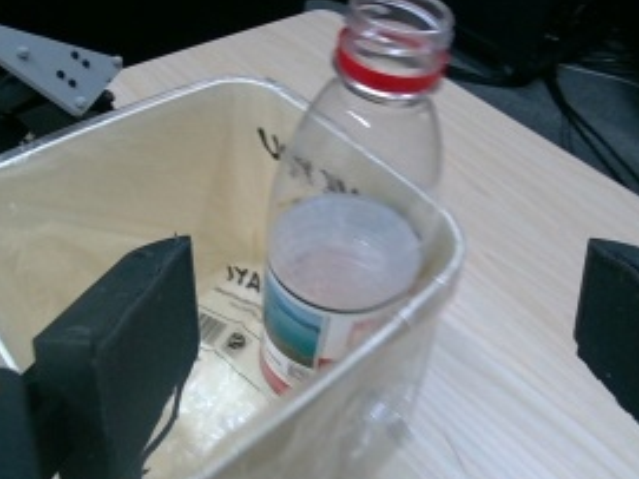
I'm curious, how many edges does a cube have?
12 edges
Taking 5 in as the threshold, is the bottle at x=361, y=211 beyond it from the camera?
Yes
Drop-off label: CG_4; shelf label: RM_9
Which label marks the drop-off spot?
CG_4
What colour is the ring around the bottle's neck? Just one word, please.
Red
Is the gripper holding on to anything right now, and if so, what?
It doesn't appear to be holding anything.
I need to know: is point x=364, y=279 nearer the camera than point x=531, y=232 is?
Yes
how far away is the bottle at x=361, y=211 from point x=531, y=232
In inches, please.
11.2 in
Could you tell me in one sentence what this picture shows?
A clear plastic bottle, partly filled and without a cap, stands in an open translucent bin on a light wooden surface, with dark gripper fingers at either side.
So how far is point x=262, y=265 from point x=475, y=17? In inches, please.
64.7 in
